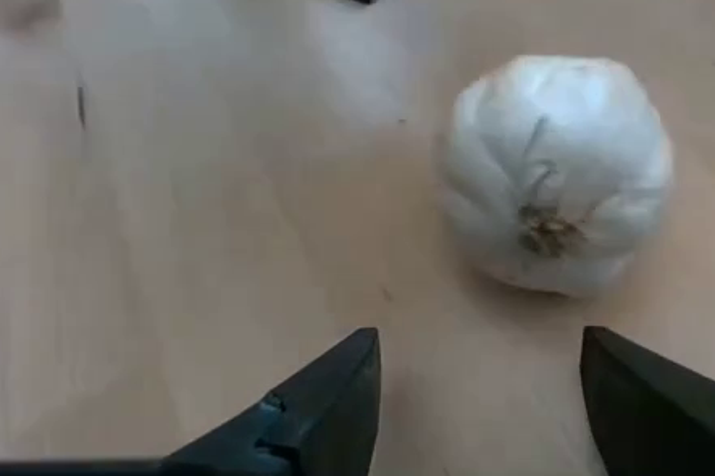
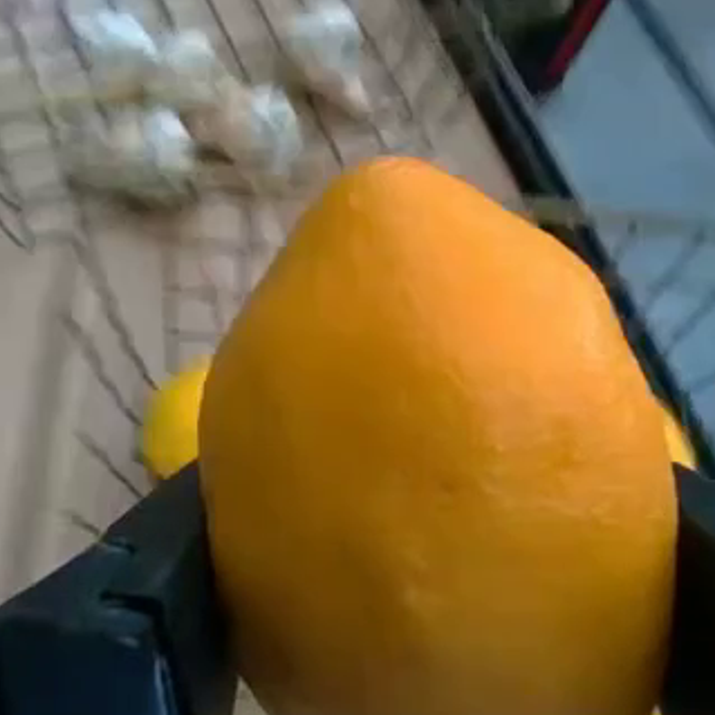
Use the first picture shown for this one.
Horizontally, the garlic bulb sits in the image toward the right.
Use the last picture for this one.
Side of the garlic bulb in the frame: left.
